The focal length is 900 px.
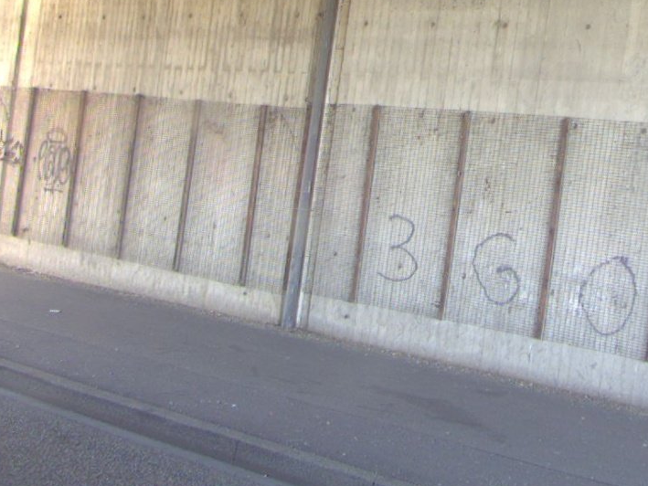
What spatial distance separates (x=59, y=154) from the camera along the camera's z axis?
12.5 meters

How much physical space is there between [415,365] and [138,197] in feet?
15.3

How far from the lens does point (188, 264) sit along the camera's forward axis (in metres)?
11.0

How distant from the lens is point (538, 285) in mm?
8312

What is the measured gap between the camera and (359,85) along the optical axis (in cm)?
966

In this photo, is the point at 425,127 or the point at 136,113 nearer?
the point at 425,127

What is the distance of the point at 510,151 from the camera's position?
28.1 feet

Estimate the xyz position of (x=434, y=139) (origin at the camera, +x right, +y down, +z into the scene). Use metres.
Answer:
(1.13, -1.01, 9.07)

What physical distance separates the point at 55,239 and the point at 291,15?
15.2 ft

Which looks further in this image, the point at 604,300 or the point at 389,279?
the point at 389,279

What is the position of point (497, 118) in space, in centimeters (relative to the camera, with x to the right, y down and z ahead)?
(170, -117, 866)

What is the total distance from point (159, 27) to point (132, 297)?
325 cm

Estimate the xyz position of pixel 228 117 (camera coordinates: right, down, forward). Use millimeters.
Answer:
(-1094, -1422, 10744)

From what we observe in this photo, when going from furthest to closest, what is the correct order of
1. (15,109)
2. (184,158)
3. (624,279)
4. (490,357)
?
1. (15,109)
2. (184,158)
3. (490,357)
4. (624,279)

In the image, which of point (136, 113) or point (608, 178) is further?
point (136, 113)

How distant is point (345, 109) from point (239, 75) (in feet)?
5.31

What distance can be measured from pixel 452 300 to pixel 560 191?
152cm

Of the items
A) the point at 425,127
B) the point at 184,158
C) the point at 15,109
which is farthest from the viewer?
the point at 15,109

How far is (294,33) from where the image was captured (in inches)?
402

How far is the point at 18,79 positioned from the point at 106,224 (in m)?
2.83

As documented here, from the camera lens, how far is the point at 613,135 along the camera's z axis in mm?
7976

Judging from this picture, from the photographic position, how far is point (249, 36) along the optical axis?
10648 mm

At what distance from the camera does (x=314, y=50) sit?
395 inches
